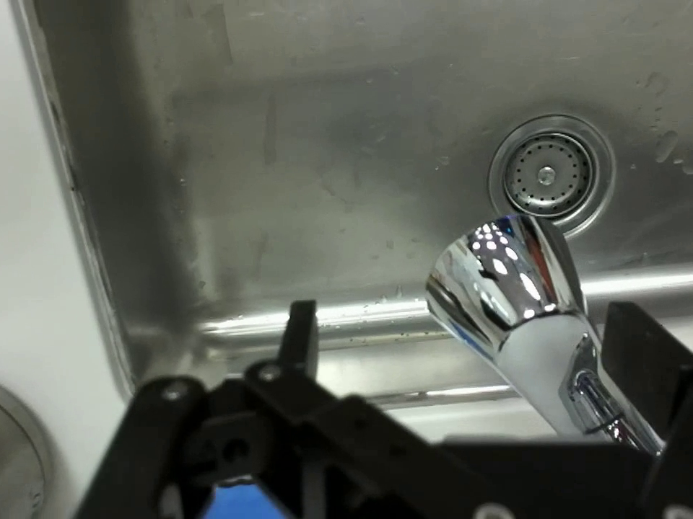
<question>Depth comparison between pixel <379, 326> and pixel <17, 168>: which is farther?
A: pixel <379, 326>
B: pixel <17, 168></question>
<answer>A</answer>
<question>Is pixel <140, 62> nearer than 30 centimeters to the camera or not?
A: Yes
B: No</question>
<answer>B</answer>
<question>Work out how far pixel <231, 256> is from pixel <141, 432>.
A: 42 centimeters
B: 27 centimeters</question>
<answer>A</answer>
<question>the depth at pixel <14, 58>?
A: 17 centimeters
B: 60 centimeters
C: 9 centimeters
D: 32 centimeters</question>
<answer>D</answer>
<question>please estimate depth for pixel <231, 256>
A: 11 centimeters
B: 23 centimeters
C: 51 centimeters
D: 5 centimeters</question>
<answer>C</answer>
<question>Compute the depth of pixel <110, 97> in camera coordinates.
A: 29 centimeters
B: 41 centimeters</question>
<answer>B</answer>
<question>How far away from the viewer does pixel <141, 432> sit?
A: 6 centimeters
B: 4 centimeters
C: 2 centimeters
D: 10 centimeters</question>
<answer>D</answer>
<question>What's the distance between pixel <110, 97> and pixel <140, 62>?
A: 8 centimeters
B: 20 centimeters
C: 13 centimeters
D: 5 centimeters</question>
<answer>D</answer>
